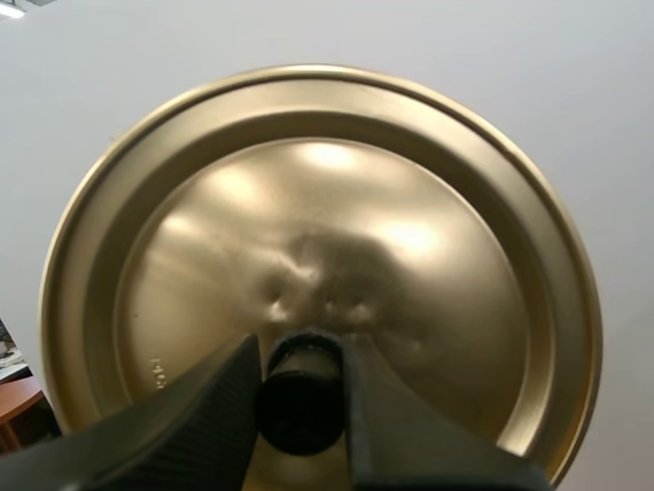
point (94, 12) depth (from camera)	45.9 cm.
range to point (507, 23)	42.9 cm.
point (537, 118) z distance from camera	44.6 cm.
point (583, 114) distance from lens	44.1 cm.
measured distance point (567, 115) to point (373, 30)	21.7 cm.
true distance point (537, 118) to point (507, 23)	9.9 cm.
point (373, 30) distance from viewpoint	44.2 cm.
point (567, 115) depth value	44.3 cm.
